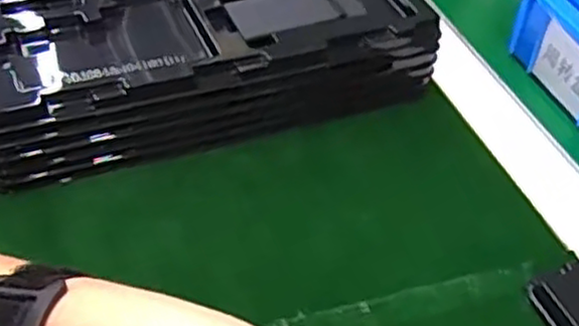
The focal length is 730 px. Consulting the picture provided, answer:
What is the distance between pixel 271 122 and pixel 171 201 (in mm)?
84

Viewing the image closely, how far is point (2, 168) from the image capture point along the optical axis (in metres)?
0.378

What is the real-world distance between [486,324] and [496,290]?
0.076 ft

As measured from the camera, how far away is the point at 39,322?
25.4cm

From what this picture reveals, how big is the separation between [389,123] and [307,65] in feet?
0.244

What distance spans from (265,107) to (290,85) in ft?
0.065

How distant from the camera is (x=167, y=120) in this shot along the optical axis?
404 millimetres

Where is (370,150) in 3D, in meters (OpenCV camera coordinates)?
(0.049, -0.007, 0.449)

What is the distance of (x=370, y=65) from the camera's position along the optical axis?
1.444 feet

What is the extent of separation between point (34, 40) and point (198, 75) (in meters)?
0.101

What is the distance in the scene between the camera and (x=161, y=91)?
393mm

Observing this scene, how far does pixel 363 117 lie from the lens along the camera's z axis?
467mm

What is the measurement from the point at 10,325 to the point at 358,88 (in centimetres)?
26.5

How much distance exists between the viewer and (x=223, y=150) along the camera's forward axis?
1.418ft

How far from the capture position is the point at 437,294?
1.210 ft

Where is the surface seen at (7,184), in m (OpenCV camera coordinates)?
(-0.152, 0.012, 0.387)

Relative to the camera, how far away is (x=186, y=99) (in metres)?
0.400

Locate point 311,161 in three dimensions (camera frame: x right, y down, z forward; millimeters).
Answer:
(13, 0, 437)
